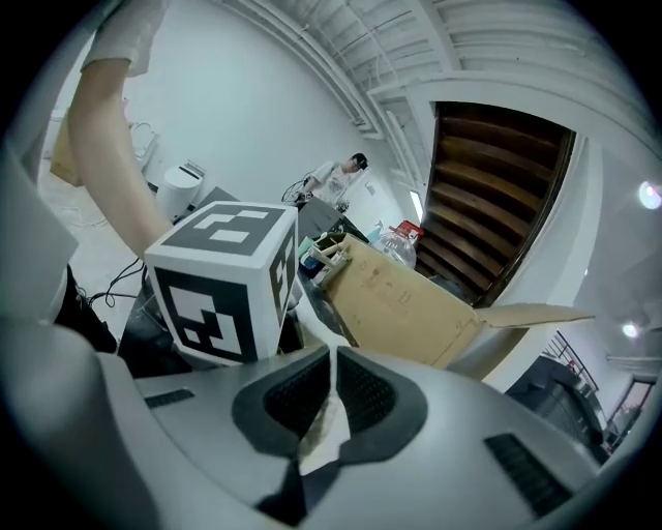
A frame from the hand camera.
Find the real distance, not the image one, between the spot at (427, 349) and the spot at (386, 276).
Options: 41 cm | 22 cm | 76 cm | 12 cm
22 cm
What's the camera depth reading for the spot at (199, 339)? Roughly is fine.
6 cm
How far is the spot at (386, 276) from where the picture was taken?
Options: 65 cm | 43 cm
43 cm
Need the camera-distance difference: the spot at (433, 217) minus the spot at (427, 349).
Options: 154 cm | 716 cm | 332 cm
154 cm
